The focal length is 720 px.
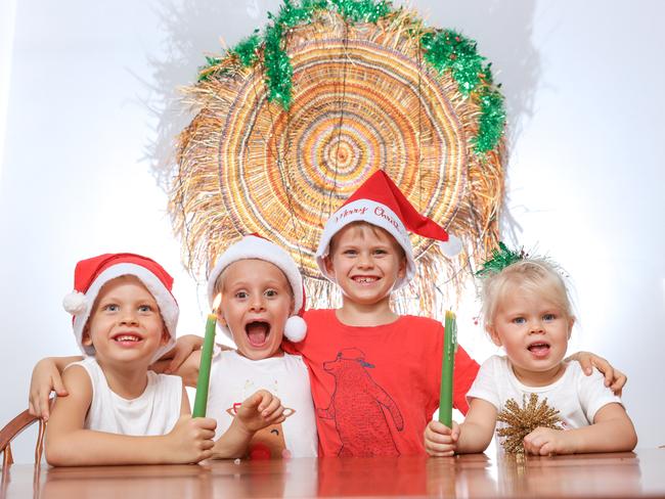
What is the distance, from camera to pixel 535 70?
98.3 inches

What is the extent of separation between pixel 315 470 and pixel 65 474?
0.28 m

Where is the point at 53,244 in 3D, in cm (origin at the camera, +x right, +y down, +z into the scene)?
(-95, -2, 247)

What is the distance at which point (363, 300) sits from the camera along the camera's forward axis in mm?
1593

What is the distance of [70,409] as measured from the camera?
1.21 metres

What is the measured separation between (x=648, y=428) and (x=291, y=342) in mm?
1331

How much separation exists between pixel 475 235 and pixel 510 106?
491mm

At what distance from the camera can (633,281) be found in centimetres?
235

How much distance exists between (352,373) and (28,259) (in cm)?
145

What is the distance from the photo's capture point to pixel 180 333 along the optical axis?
7.80 ft

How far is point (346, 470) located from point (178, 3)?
91.2 inches

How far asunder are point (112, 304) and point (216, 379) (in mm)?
309

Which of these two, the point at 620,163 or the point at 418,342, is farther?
the point at 620,163

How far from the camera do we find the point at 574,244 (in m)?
2.39

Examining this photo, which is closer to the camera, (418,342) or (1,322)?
(418,342)

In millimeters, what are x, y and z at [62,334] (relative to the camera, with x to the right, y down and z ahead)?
(-903, 286, 2422)

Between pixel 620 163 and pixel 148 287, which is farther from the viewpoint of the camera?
pixel 620 163

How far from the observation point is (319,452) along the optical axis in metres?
1.52

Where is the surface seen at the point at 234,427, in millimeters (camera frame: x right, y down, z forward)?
(-157, 287, 1163)

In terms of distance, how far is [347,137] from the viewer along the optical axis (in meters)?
2.39

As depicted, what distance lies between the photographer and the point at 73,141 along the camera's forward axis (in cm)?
254
